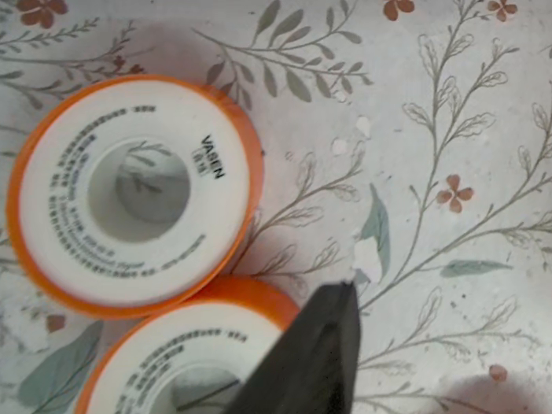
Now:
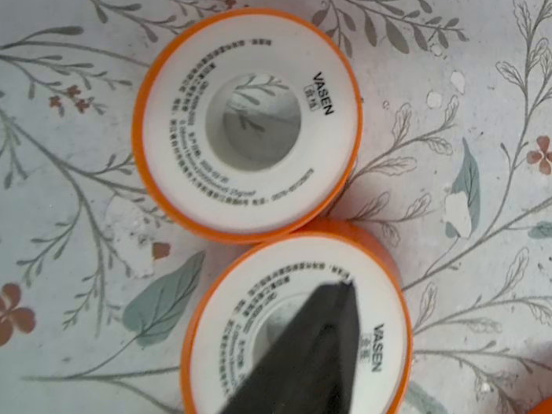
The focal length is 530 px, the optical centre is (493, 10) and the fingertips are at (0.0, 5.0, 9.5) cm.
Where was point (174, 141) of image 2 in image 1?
[54, 218]
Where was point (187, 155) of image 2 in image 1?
[69, 231]
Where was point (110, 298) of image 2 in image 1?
[3, 377]
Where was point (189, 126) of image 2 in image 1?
[70, 201]
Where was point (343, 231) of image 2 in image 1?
[242, 293]
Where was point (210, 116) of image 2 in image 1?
[95, 187]
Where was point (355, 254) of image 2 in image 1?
[253, 317]
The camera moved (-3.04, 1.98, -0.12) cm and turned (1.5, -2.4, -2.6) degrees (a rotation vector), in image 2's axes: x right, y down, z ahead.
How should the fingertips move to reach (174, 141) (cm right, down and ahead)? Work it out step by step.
Same point in image 1: (54, 218)
Lens distortion: small
Without the rotation = (54, 218) rotated by (-1.5, 2.4, 2.6) degrees = (77, 208)
Parallax in x = 77 - 174 = -97 px
Pixels from centre = 77 - 493 = -416 px
Depth = (focal length × move right - pixels from centre × move ahead) / parallax = (530 × (-3.04) - (-416) × (-0.12)) / (-97) = (-1611.2 - 49.92) / (-97) = -1661.12 / (-97) = 17.1 cm
Right of the camera ≈ -10.3 cm
Down from the camera ≈ 3.9 cm
Offset = (right, down, depth) - fingertips = (-10.3, 3.9, 17.1) - (0.0, 5.0, 9.5) = (-10.3, -1.1, 7.6) cm
Between the fingers? no
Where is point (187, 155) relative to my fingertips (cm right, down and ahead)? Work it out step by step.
Same point in image 1: (69, 231)
Lens distortion: small
Without the rotation = (69, 231) rotated by (-1.5, 2.4, 2.6) degrees = (90, 221)
Parallax in x = 90 - 187 = -97 px
Pixels from centre = 90 - 493 = -403 px
Depth = (focal length × move right - pixels from centre × move ahead) / parallax = (530 × (-3.04) - (-403) × (-0.12)) / (-97) = (-1611.2 - 48.36) / (-97) = -1659.56 / (-97) = 17.1 cm
Right of the camera ≈ -9.8 cm
Down from the camera ≈ 4.4 cm
Offset = (right, down, depth) - fingertips = (-9.8, 4.4, 17.1) - (0.0, 5.0, 9.5) = (-9.8, -0.6, 7.6) cm
Between the fingers? no
